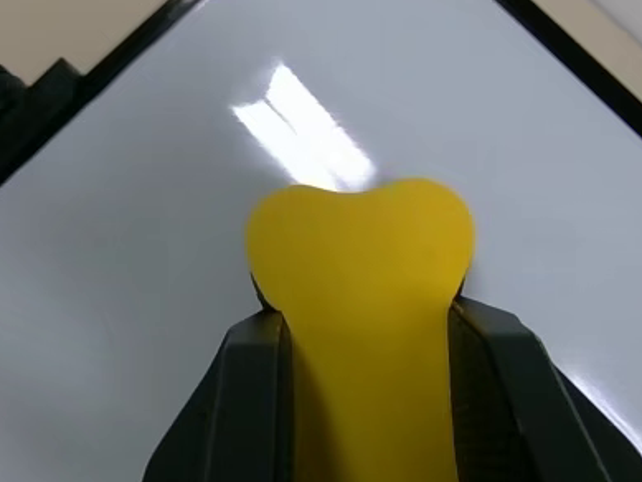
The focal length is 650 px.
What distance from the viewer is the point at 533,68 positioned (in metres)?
0.114

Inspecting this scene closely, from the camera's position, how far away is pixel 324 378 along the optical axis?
0.092 m

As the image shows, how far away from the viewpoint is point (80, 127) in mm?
113

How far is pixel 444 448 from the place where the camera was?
0.298ft

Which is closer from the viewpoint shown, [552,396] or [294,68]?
[552,396]

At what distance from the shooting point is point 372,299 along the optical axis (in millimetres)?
95

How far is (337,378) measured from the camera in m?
0.092

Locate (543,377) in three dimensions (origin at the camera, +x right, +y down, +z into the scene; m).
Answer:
(0.025, 0.016, 0.074)

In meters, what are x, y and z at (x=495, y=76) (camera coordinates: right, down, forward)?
(0.030, -0.028, 0.113)

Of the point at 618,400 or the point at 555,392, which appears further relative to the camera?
the point at 618,400

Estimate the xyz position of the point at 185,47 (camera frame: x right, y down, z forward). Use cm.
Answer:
(-2.4, -3.4, 11.6)

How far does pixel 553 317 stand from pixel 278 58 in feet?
0.210

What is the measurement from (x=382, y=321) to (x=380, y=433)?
1.6 cm

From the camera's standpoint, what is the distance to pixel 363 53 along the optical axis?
11.5 cm

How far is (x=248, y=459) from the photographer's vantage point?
0.212 feet

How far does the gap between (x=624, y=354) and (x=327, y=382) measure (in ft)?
0.159

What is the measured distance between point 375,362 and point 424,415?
10 millimetres

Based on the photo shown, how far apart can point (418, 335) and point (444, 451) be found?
0.054 feet

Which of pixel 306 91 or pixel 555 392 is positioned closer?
pixel 555 392

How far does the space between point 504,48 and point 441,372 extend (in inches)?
2.29

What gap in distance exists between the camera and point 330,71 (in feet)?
0.377
